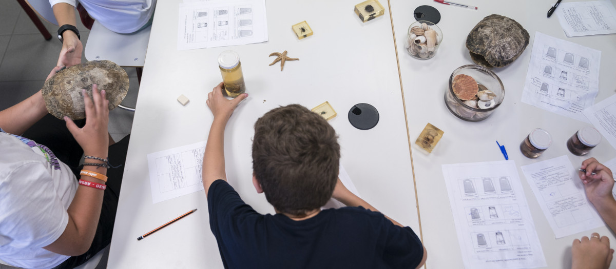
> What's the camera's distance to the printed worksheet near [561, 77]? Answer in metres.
Roughly 1.109 m from the viewpoint.
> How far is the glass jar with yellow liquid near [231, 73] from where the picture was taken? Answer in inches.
It's 38.0 in away.
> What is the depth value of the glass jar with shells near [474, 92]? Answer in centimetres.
Maybe 103.7 cm.
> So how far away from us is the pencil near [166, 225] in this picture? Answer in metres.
That's 0.909 m.
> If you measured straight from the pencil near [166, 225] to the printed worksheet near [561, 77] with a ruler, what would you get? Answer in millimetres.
Close to 1171 mm.
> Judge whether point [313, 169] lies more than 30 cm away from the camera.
Yes.
